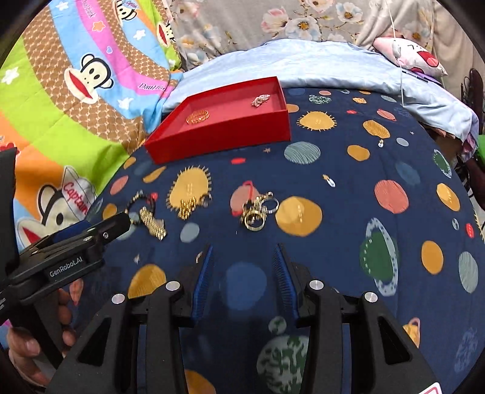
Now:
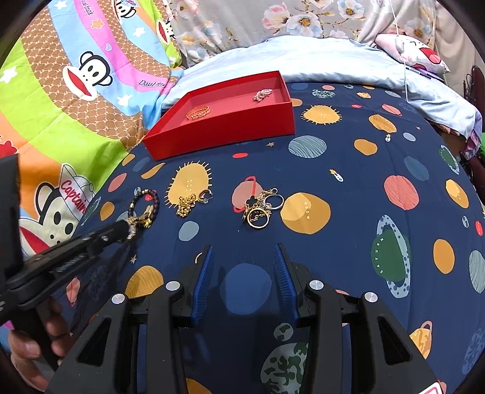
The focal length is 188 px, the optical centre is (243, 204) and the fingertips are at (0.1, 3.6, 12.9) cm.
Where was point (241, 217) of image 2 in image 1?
[238, 220]
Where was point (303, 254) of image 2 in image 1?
[296, 254]
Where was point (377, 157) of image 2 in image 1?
[369, 162]
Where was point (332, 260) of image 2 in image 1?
[323, 261]
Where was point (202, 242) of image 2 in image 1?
[202, 243]
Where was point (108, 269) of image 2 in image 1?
[111, 269]
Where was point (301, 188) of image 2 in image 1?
[295, 193]
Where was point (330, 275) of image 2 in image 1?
[321, 275]
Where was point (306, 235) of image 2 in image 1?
[299, 237]
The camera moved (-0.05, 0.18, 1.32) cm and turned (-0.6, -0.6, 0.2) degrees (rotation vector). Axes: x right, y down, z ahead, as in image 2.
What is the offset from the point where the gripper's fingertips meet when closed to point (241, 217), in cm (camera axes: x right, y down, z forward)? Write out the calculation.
In image 1: (238, 220)
Lens distortion: small
Without the rotation = (238, 220) rotated by (0.6, 0.6, -0.2) degrees = (240, 218)
Parallax in x = 240 − 241 = -1 px, too small to triangulate
Depth ≈ 18.4 cm
Right of the camera = (x − centre x) × depth / focal length = (241 − 243) × 18.4 / 188 = -0.2 cm
Down from the camera = (y − centre y) × depth / focal length = (217 − 204) × 18.4 / 188 = 1.3 cm
From the fingertips = (right, down, depth) − fingertips = (-0.2, 1.3, 18.4) − (0.1, 3.6, 12.9) = (-0.3, -2.3, 5.5) cm
Between the fingers? no
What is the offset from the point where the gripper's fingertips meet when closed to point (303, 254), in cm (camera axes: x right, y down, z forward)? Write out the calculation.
In image 1: (296, 254)
Lens distortion: small
Without the rotation = (296, 254) rotated by (0.6, 0.6, -0.2) degrees = (298, 252)
Parallax in x = 298 − 303 = -5 px, too small to triangulate
Depth ≈ 14.3 cm
Right of the camera ≈ 4.9 cm
Down from the camera ≈ 4.1 cm
From the fingertips = (right, down, depth) − fingertips = (4.9, 4.1, 14.3) − (0.1, 3.6, 12.9) = (4.8, 0.5, 1.4) cm
Between the fingers? maybe
